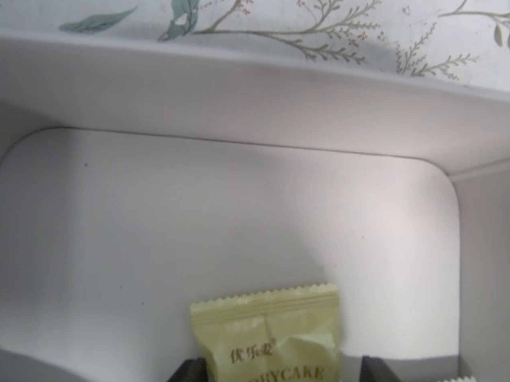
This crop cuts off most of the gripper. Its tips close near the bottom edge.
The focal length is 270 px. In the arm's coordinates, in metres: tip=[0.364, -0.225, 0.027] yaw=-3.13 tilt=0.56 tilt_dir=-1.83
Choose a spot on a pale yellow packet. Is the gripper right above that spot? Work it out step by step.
Pale yellow packet: pixel (267, 337)
Going straight down, the gripper lands at: (278, 372)
Gap right in the image: about -0.004 m
Gap up in the image: about 0.011 m
Image right, in the arm's axes = (cos(yaw), sin(yaw)) = (cos(-3.13), sin(-3.13)) = (-1.000, -0.012)
Image up, in the arm's axes = (-sin(yaw), cos(yaw)) = (0.012, -1.000)
Move = gap right * image right + gap up * image up = -0.004 * (-1.000, -0.012) + 0.011 * (0.012, -1.000) = (0.004, -0.011) m
Target = tip + move = (0.364, -0.225) + (0.004, -0.011) = (0.368, -0.236) m
Length of the move = sqrt(0.004^2 + (-0.011)^2) = 0.012 m
Lined up (within 0.02 m)? 0.012 < 0.02, so yes
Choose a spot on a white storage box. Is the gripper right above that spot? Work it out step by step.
White storage box: pixel (197, 174)
Going straight down, the gripper lands at: (278, 372)
Gap right in the image: about -0.029 m
Gap up in the image: about 0.067 m
Image right, in the arm's axes = (cos(yaw), sin(yaw)) = (cos(-3.13), sin(-3.13)) = (-1.000, -0.012)
Image up, in the arm's axes = (-sin(yaw), cos(yaw)) = (0.012, -1.000)
Move = gap right * image right + gap up * image up = -0.029 * (-1.000, -0.012) + 0.067 * (0.012, -1.000) = (0.030, -0.067) m
Target = tip + move = (0.364, -0.225) + (0.030, -0.067) = (0.394, -0.292) m
Length of the move = sqrt(0.030^2 + (-0.067)^2) = 0.073 m
Lined up (within 0.02 m)? 0.073 >= 0.02, so no
